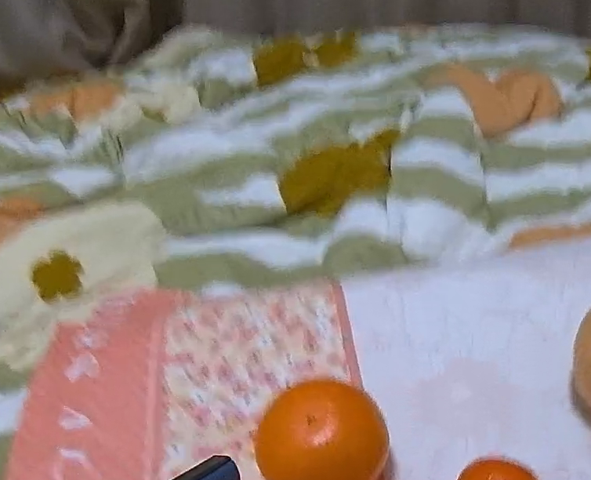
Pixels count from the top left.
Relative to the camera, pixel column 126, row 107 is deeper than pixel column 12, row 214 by 0.20 m.
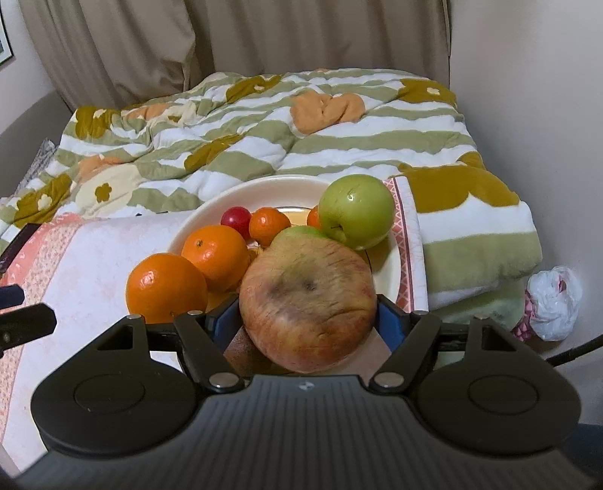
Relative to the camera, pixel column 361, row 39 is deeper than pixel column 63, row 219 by 0.62 m.
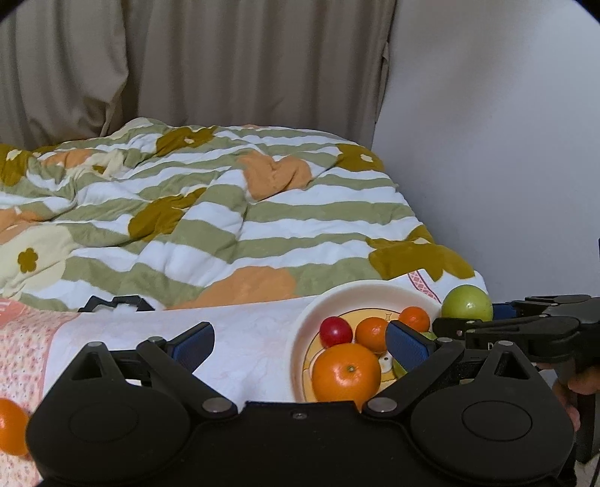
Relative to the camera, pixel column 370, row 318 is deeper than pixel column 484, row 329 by 0.09 m.
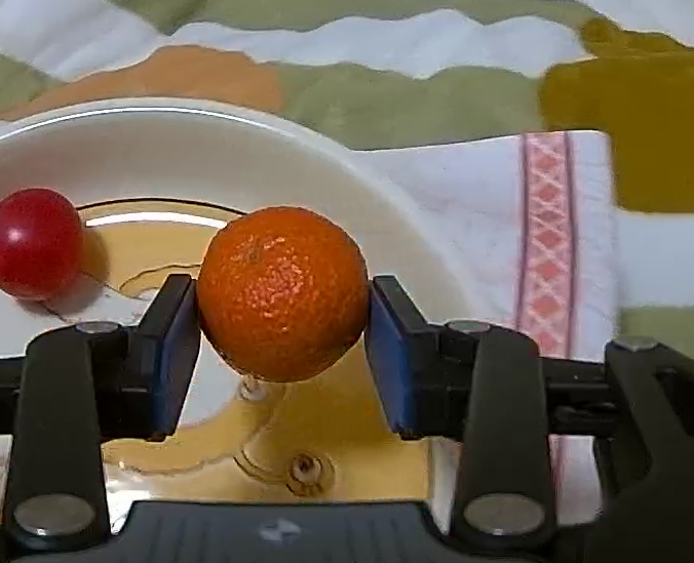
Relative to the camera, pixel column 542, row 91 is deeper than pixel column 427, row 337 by 0.30 m.
